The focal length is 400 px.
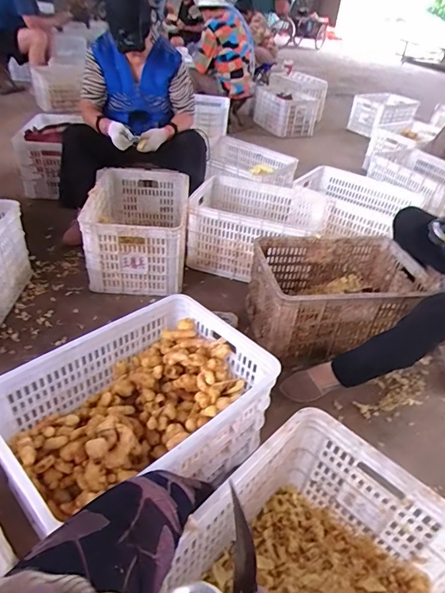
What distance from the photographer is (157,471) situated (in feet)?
2.143

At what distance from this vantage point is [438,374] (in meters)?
1.245

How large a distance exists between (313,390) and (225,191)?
97.4cm

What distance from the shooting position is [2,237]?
1.219 meters

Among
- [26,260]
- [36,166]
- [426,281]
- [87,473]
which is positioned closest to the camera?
[87,473]

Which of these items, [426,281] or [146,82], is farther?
[146,82]

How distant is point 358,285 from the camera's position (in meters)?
1.493

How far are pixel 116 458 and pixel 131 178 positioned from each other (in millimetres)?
1241

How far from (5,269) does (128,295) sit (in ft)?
1.314

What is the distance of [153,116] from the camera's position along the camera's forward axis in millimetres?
1660

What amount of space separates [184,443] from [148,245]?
0.793m

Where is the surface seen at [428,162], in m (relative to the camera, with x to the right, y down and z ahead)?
(1.142, -0.743, 2.208)

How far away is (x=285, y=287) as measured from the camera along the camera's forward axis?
1474mm

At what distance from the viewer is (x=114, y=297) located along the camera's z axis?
142.6cm

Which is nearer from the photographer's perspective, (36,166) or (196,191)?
(196,191)

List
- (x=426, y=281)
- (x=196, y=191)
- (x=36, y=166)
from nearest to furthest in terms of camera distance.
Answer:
1. (x=426, y=281)
2. (x=196, y=191)
3. (x=36, y=166)

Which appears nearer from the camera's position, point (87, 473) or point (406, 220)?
point (87, 473)

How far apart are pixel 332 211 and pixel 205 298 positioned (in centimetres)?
64.2

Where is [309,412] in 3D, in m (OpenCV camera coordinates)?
(0.167, 0.224, 0.766)

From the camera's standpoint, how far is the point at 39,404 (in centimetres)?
85.6

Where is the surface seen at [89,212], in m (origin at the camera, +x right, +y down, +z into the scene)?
(-0.463, -0.292, 1.387)

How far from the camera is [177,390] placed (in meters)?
0.961

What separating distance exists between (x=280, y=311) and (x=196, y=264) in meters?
0.560
